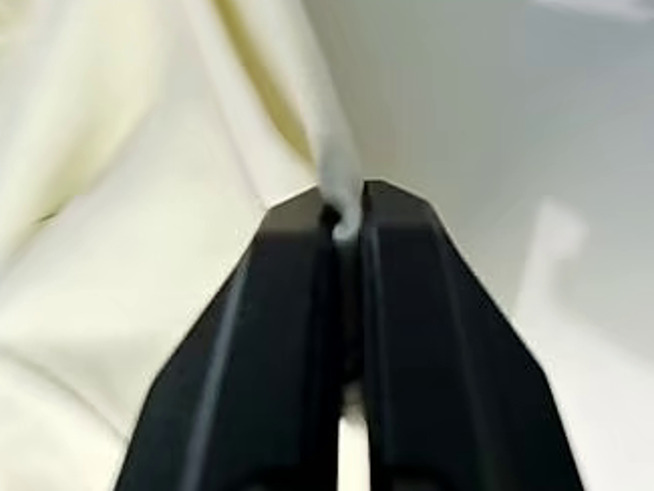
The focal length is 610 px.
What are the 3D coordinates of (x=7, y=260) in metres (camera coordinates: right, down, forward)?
(-0.127, 0.005, 0.263)

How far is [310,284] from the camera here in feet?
0.23

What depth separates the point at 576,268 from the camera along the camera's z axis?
0.367ft

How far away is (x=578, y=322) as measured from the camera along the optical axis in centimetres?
11.3

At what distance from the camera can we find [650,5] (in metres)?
0.10

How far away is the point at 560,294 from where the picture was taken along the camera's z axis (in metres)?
0.11

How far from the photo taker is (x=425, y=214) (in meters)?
0.08

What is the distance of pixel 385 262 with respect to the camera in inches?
2.78

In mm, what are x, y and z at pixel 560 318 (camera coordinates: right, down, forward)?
(45, 14, 115)

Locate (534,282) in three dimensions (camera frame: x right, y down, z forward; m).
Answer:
(0.041, 0.007, 0.118)

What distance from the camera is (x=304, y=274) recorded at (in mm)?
70

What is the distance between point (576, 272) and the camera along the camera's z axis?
112 millimetres
